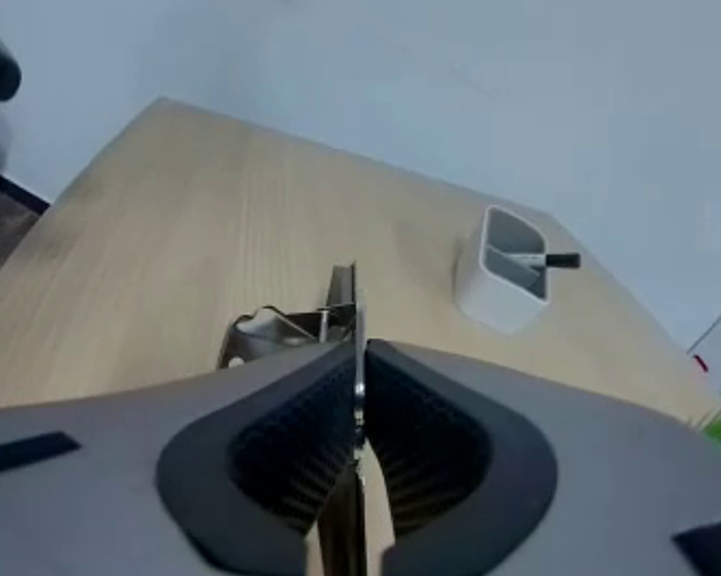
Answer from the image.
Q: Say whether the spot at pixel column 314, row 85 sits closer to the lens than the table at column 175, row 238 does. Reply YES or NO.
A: NO
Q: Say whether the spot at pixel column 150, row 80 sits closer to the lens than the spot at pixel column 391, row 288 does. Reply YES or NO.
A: NO
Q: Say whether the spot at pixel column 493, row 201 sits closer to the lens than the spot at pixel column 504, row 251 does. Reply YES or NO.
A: NO
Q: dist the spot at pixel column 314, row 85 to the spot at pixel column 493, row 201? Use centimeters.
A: 52.6 cm
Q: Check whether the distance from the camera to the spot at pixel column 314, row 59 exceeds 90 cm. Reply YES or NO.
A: NO
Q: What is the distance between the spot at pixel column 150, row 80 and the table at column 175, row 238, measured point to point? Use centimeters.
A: 71.5 cm
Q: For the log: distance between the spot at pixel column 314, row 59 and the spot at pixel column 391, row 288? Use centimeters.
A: 59.8 cm
